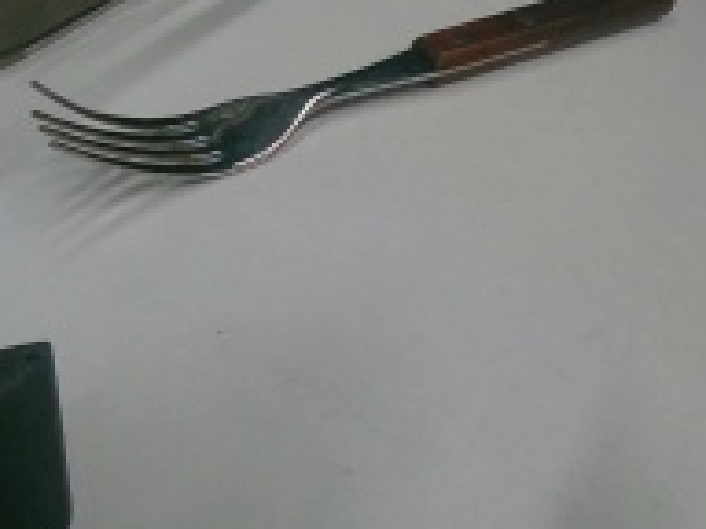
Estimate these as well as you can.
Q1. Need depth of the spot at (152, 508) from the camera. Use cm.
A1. 13.3

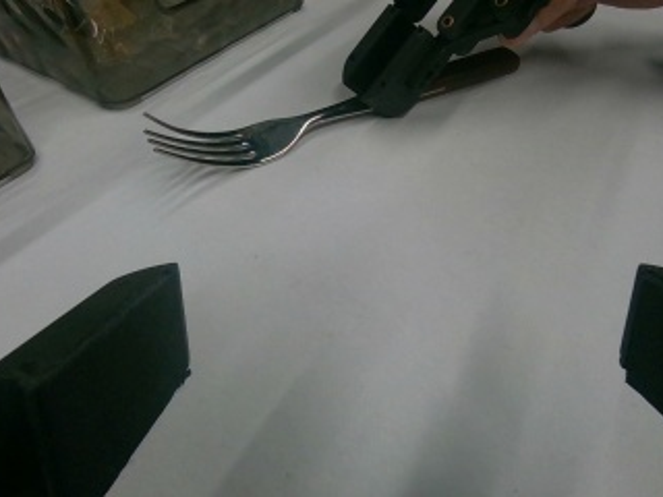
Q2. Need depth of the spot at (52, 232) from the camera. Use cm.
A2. 16.2

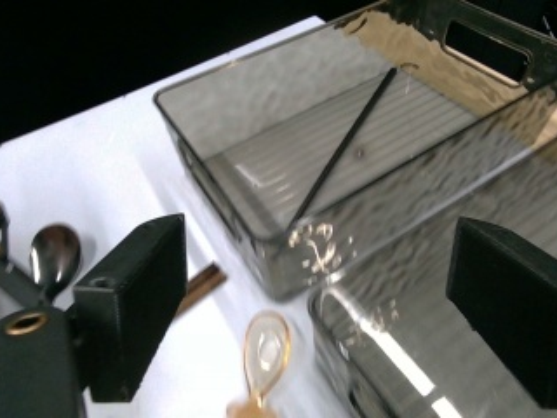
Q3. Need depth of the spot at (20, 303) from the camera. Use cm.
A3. 19.1

